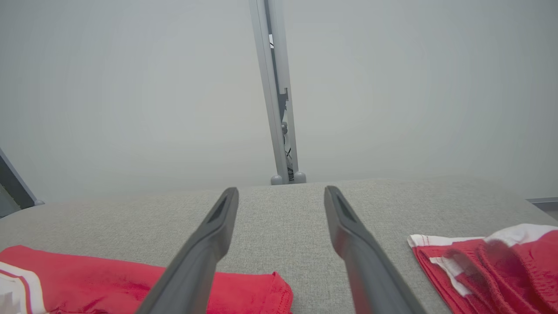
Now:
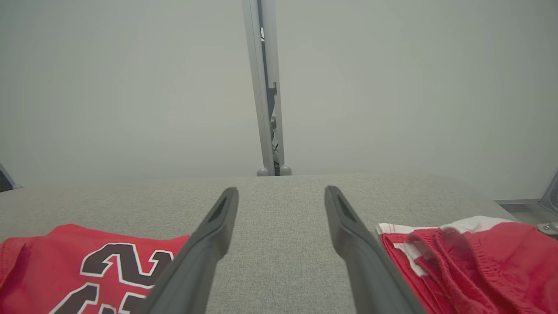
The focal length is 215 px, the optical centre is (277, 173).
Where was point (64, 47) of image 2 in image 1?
[78, 66]
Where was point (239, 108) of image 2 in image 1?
[251, 116]
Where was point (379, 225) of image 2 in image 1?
[411, 236]
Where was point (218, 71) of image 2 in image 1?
[228, 80]
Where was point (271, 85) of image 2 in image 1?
[282, 91]
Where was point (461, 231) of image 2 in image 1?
[509, 243]
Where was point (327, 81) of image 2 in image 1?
[340, 83]
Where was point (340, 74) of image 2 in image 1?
[353, 75]
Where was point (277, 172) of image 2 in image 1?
[291, 179]
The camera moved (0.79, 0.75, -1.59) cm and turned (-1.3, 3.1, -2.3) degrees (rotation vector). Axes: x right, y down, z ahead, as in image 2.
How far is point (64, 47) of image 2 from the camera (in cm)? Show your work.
Same point in image 1: (78, 66)
Lens distortion: too large to triangulate
Depth ≈ 57.4 cm
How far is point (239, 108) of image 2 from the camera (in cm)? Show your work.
Same point in image 1: (251, 116)
Lens distortion: small
Without the rotation = (251, 116) rotated by (1.3, -3.1, 2.3) degrees = (241, 109)
Disparity in x = 241 - 239 = 2 px, too small to triangulate
Depth ≈ 63.6 cm
